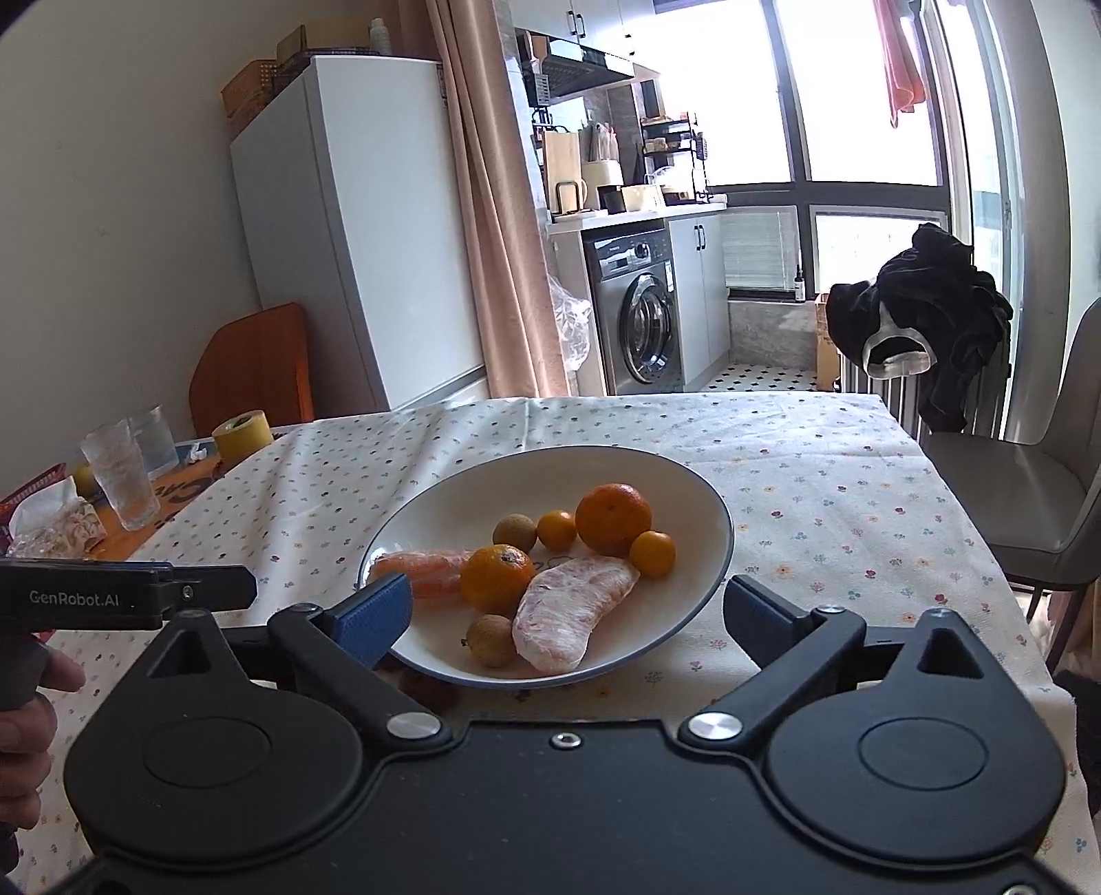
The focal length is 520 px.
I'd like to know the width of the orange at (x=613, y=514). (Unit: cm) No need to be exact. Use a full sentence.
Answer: The orange at (x=613, y=514) is roughly 4cm across.
